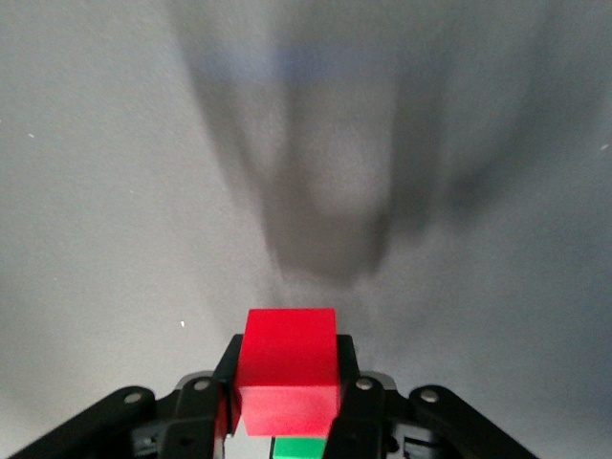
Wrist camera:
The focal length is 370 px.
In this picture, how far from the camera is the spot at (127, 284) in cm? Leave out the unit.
19.8
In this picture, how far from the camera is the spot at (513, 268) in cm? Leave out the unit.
16.4
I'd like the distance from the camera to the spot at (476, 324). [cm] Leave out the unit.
18.8
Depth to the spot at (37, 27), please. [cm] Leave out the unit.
12.3
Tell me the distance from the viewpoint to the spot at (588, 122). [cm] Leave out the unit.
12.3
